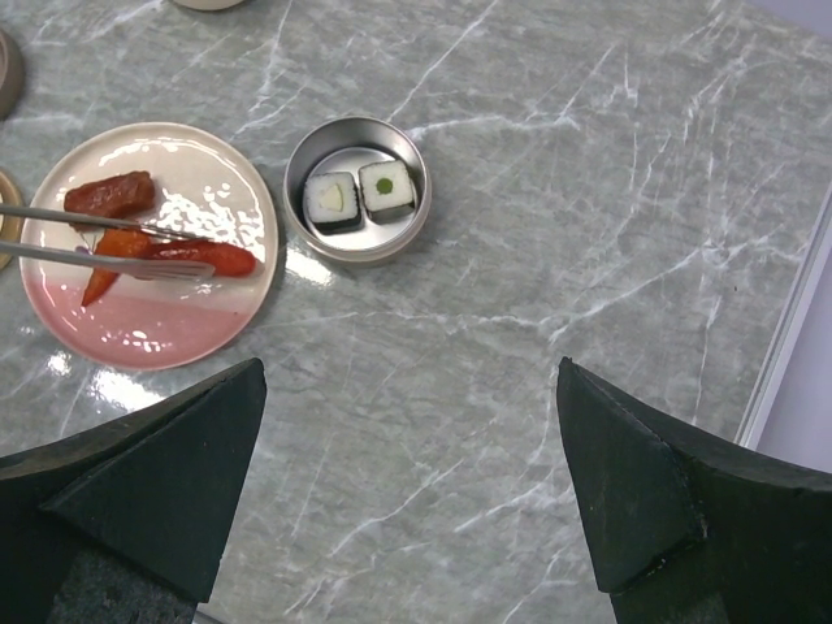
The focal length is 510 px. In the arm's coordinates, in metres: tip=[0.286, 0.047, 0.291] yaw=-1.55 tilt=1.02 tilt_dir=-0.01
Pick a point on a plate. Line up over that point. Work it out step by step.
Plate: pixel (146, 325)
Going straight down, the gripper lands at: (407, 378)
Offset right in the picture: about -0.214 m
Offset up in the picture: about 0.042 m
Picture right, in the arm's axes = (cos(yaw), sin(yaw)) = (cos(-1.55), sin(-1.55)) = (0.021, -1.000)
Picture up, in the arm's axes = (-sin(yaw), cos(yaw)) = (1.000, 0.021)
Move = offset right * picture right + offset up * picture up = -0.214 * (0.021, -1.000) + 0.042 * (1.000, 0.021) = (0.038, 0.215) m
New position = tip + move = (0.286, 0.047) + (0.038, 0.215) = (0.324, 0.262) m
Distance to move = sqrt(0.038^2 + 0.215^2) = 0.218 m
Lined up before moving (within 0.02 m)? 0.218 >= 0.02, so no
